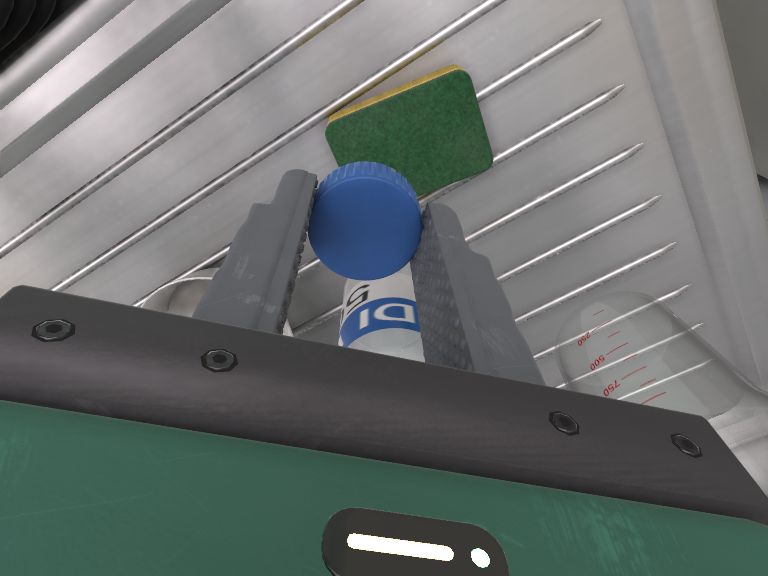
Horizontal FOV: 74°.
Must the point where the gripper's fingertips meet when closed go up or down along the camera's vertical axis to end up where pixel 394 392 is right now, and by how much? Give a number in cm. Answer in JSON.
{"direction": "down", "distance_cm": 4.0}

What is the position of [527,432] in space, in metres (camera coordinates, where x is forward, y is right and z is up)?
(0.071, 0.020, -0.020)

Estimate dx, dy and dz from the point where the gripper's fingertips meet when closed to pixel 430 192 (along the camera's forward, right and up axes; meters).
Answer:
(0.185, 0.041, 0.044)

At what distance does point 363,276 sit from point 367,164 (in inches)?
1.55

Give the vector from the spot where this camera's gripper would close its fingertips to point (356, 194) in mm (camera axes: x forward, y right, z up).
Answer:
(-16, -2, 6)

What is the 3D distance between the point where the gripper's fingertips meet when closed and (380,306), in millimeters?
144

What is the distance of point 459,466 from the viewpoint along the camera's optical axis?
0.210 ft

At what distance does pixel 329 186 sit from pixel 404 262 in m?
0.038

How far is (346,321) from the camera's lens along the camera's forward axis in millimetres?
335

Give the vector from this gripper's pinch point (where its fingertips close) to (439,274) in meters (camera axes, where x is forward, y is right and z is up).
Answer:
(-0.044, 0.022, -0.022)

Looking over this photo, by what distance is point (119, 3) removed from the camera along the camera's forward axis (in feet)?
0.981

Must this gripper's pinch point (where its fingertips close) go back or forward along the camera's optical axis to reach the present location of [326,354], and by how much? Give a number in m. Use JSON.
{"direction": "back", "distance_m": 0.109}

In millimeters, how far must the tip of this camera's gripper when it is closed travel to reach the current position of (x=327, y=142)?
185

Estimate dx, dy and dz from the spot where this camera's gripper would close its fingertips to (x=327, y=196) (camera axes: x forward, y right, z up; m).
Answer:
(-0.016, -0.012, 0.005)

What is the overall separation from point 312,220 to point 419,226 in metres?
0.037

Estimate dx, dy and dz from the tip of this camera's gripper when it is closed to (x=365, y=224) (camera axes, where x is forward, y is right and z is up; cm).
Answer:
(-1.1, 0.0, -0.4)

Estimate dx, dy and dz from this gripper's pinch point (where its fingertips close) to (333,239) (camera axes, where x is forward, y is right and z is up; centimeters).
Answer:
(-0.8, -1.1, -0.9)

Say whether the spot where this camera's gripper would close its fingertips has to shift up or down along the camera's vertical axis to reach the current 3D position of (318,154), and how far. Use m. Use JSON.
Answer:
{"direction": "up", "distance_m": 0.068}

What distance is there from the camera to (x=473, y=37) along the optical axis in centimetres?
31.9

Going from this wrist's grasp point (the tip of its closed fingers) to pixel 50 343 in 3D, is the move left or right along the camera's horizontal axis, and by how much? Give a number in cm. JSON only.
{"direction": "left", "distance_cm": 3.4}
